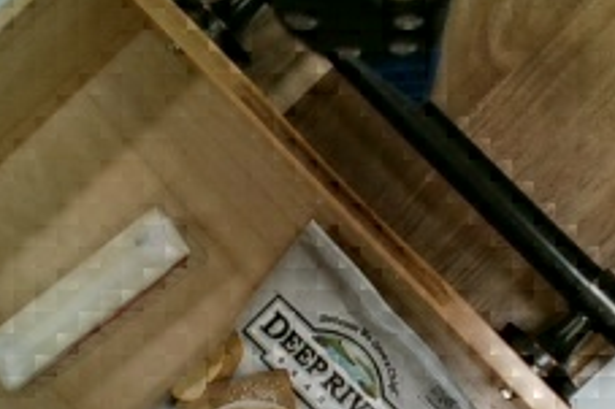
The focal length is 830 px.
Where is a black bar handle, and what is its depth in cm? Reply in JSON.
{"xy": [499, 212], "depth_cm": 39.2}
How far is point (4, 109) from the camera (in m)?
0.444
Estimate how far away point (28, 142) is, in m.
0.474
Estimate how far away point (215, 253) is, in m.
0.460
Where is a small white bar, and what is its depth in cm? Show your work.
Position in the image: (82, 299)
Opposite edges: (66, 276), (101, 321)
Size in pixels = √((101 - 66)² + (321 - 276)²) = 57 px
Real size ≈ 2.9 cm
Depth = focal length × real size / size in pixels = 830 × 2.9 / 57 = 42.2 cm
